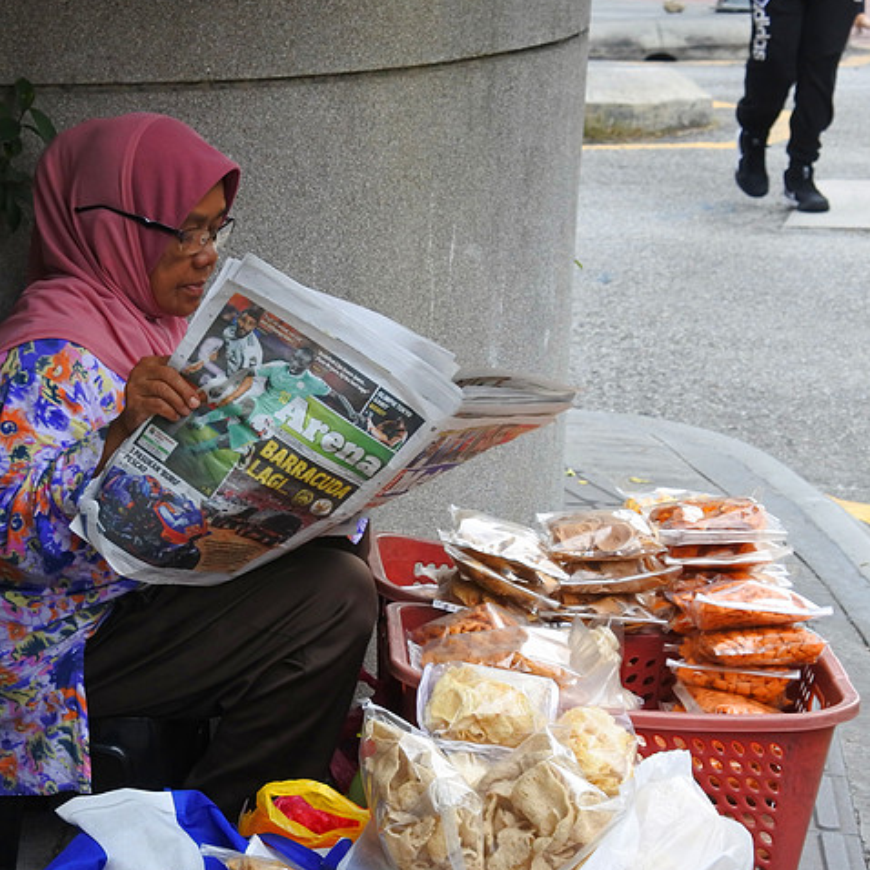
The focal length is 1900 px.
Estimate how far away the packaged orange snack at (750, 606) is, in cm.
321.1
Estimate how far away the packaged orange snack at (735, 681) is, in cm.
317.8
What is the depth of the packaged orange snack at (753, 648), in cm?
317.0
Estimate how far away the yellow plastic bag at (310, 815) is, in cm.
320.5
